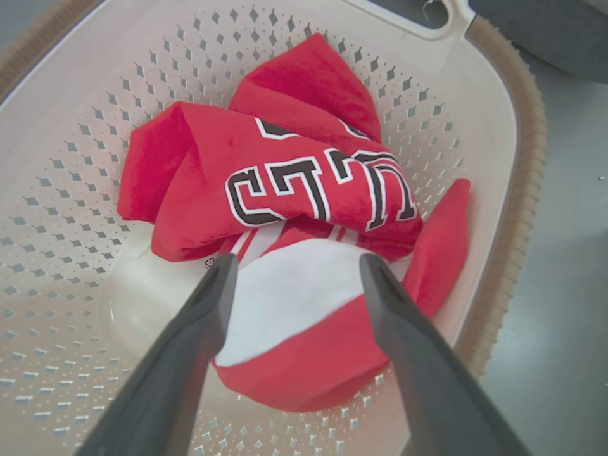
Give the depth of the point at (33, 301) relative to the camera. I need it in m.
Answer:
0.173 m
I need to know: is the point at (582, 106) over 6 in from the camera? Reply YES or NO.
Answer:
YES
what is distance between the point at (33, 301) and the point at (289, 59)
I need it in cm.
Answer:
21.4 cm
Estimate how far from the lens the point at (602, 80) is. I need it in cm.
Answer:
27.4 cm
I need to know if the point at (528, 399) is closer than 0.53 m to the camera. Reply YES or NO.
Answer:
YES
